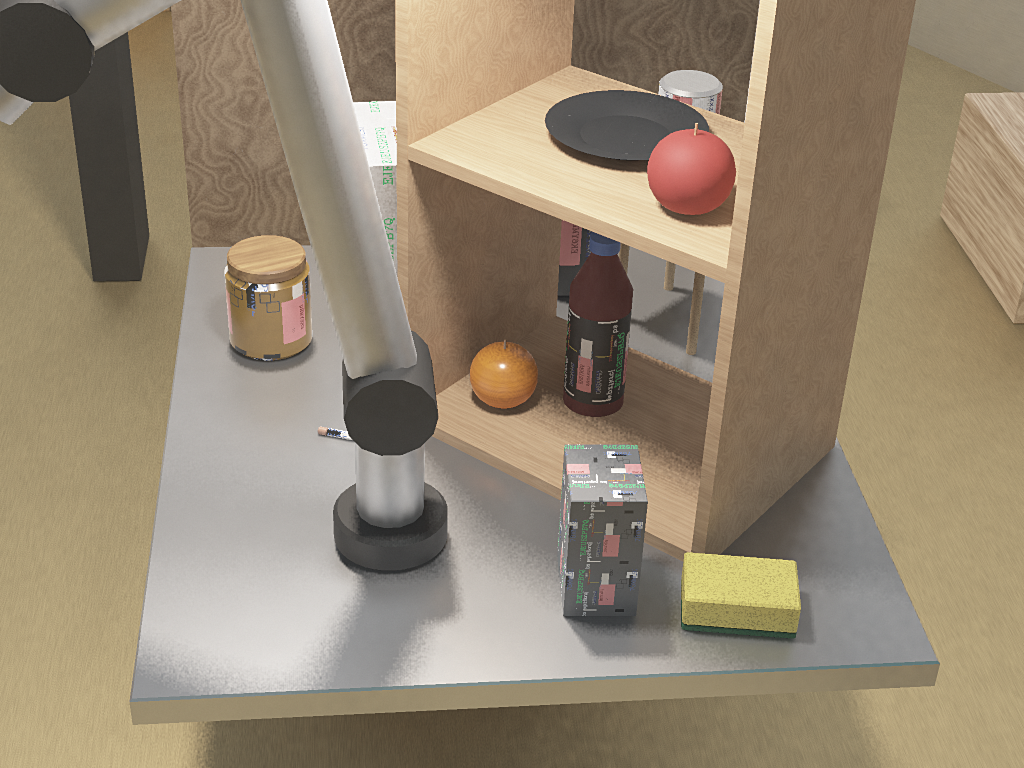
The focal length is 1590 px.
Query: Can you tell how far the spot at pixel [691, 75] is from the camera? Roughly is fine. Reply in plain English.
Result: The spot at pixel [691, 75] sits about 168 centimeters away.
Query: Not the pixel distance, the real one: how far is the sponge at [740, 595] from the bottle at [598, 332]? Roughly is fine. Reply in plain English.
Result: 32 centimeters
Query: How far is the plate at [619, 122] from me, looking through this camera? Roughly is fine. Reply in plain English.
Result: The camera is 149 centimeters from the plate at [619, 122].
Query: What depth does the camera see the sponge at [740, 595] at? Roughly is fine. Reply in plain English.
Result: The sponge at [740, 595] sits about 136 centimeters away.
